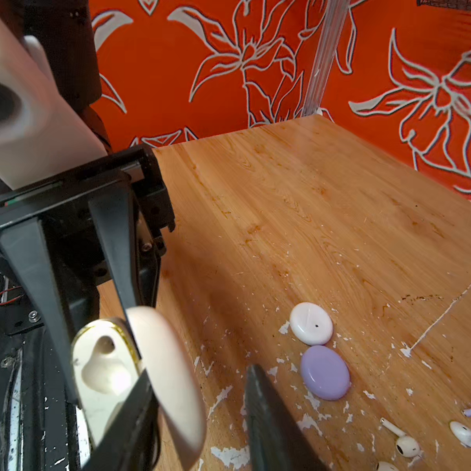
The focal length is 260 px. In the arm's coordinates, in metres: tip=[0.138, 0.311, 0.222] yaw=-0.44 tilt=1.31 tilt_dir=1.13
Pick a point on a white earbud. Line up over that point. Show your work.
White earbud: pixel (462, 432)
Going straight down, the gripper lands at: (200, 378)
Error right in the image ≈ 0.246 m
Error up in the image ≈ 0.026 m (as if seen from straight overhead; perspective puts the point's pixel below the landing spot)
Image right, in the arm's axes = (cos(yaw), sin(yaw)) = (cos(-0.44), sin(-0.44)) = (0.905, -0.426)
Image up, in the arm's axes = (-sin(yaw), cos(yaw)) = (0.426, 0.905)
Move = error right × image right + error up × image up = 0.246 × (0.905, -0.426) + 0.026 × (0.426, 0.905) = (0.234, -0.081) m
Goal = tip + move = (0.138, 0.311) + (0.234, -0.081) = (0.372, 0.230) m
Length of the move = √(0.234² + (-0.081)²) = 0.248 m
Lined up to begin with (within 0.02 m)? 0.248 ≥ 0.02, so no
